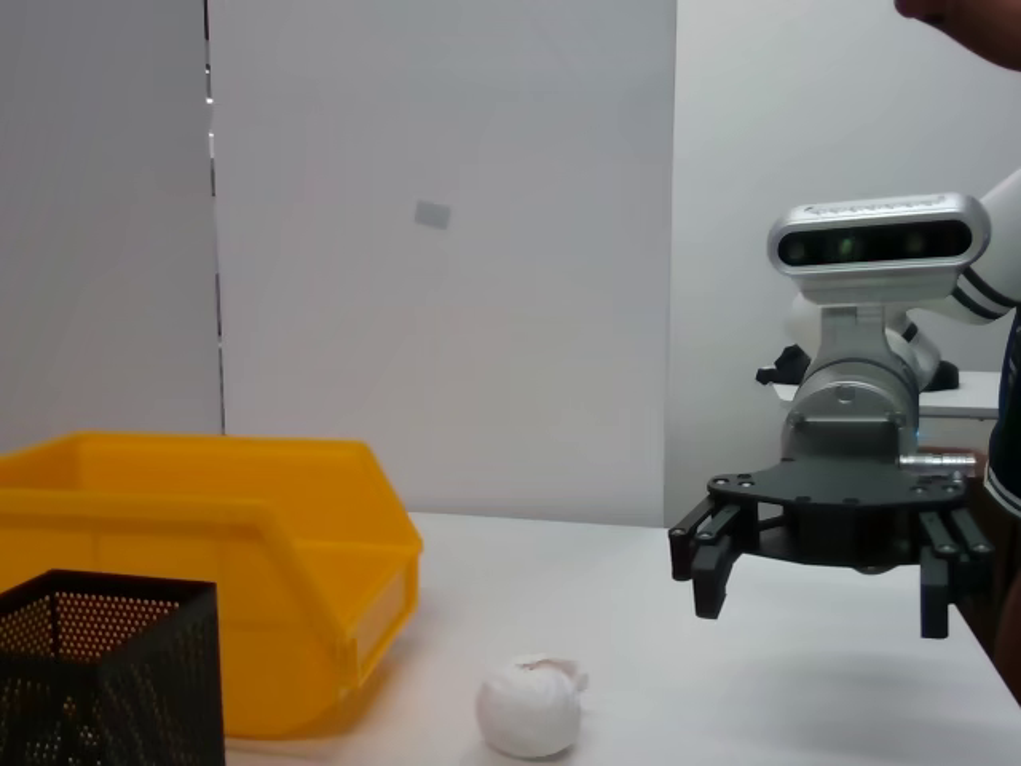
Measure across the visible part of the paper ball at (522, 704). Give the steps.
Physical size ≈ 5.0 cm
Opposite edges: (478, 696), (581, 716)
Size in pixels = √((581 - 478)² + (716 - 696)²) = 105 px
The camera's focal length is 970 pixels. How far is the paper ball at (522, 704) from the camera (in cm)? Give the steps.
Distance = focal length × physical size / size in pixels = 970 × 5.0 / 105 = 46.2 cm
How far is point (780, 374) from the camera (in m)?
2.170
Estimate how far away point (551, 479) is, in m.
0.866
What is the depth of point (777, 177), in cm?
248.6
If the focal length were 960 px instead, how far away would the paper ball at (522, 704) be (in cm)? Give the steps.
Distance = focal length × physical size / size in pixels = 960 × 5.0 / 105 = 45.7 cm
